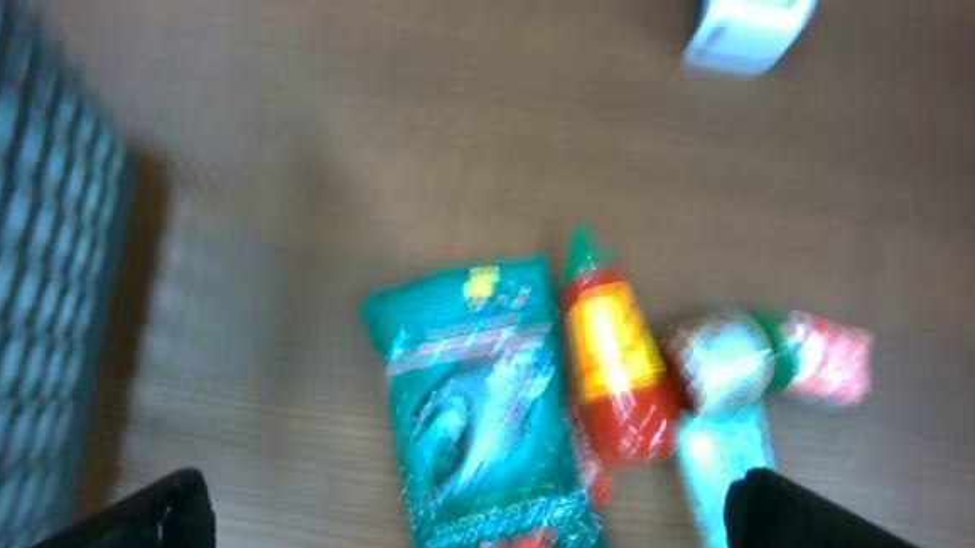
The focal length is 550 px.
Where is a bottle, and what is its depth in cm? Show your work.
Location: (624, 395)
Edge pixels: (568, 253), (648, 459)
Size in the image = sqrt((648 - 568)**2 + (459 - 253)**2) = 221 px
True size ~ 16.1 cm
Depth = focal length * true size / size in the image = 550 * 16.1 / 221 = 40.1 cm
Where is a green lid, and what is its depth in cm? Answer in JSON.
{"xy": [587, 255], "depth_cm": 42.2}
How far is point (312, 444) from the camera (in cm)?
40.3
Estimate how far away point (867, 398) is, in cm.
46.4
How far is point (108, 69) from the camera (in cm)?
44.3
